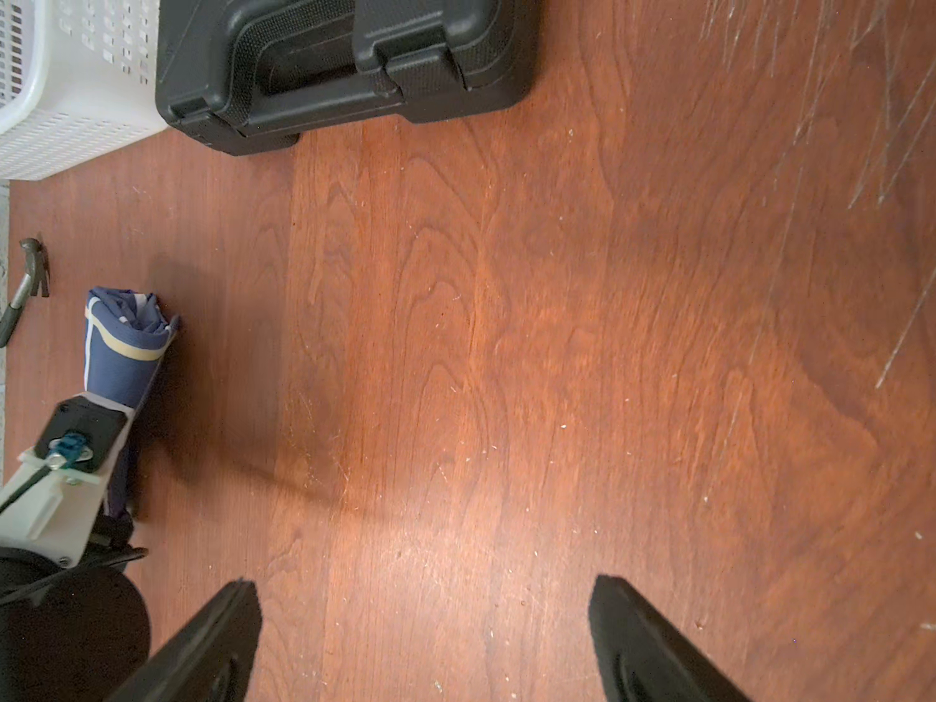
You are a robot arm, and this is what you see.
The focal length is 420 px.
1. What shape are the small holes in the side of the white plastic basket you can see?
Small and roughly rectangular
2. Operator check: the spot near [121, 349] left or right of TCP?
Left.
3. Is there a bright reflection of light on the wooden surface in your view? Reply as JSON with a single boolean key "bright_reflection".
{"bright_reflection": true}
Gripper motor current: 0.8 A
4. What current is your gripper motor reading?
0.8 A
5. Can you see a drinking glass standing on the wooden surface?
No, there is no drinking glass on the wooden surface.
